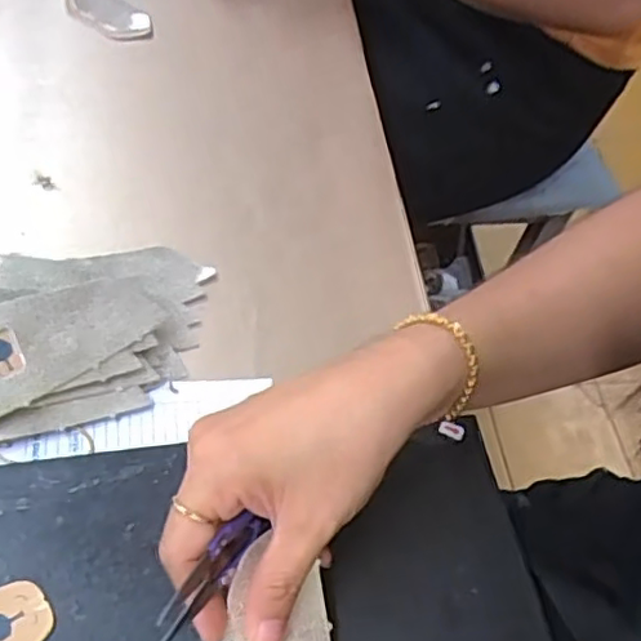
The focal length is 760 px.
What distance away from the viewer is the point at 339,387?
295mm

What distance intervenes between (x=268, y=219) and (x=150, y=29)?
0.197 metres

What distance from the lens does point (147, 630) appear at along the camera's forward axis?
0.300 meters

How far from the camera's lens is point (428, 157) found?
0.743m

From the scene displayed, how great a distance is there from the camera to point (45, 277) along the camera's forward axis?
394 millimetres

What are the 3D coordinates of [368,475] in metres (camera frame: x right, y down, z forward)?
(0.018, 0.059, 0.288)

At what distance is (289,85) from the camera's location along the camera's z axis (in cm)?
56.6

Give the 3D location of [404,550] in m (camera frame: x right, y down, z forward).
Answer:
(0.037, 0.103, 0.339)

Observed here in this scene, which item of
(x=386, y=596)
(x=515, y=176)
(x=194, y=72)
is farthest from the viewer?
(x=515, y=176)

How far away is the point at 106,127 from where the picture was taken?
52.3cm

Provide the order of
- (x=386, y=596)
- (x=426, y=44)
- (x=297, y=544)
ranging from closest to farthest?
(x=297, y=544) < (x=386, y=596) < (x=426, y=44)

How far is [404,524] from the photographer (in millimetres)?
348

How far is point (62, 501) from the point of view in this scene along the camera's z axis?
328 mm

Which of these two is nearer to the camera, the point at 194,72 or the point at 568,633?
the point at 568,633

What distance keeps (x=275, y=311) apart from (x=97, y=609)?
20.2 centimetres

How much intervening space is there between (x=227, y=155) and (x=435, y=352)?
0.865 feet

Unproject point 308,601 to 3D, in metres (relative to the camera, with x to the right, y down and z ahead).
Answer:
(-0.004, 0.114, 0.301)

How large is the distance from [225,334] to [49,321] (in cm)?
9.8

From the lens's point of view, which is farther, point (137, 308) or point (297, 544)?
point (137, 308)

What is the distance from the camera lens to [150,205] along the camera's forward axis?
478 mm

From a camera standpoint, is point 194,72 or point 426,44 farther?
point 426,44

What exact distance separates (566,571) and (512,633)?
5.9cm

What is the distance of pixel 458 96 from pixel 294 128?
0.752ft
